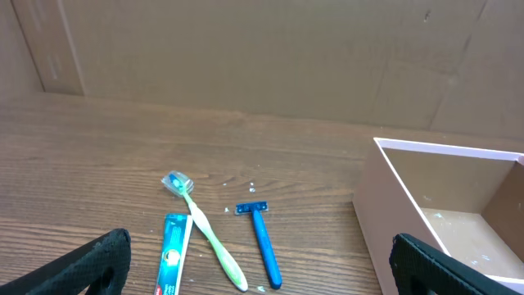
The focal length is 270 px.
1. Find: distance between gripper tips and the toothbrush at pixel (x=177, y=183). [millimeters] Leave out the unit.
277
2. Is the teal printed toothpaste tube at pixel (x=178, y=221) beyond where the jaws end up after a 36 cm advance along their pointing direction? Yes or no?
No
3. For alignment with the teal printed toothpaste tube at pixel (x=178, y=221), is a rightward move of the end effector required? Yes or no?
No
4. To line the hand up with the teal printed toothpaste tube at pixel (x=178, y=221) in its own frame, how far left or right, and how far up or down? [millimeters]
96 left, then 136 down
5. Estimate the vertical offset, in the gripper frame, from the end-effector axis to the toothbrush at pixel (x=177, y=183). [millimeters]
122 down
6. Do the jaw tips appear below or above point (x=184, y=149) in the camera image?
Below
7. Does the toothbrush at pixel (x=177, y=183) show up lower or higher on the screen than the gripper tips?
Higher
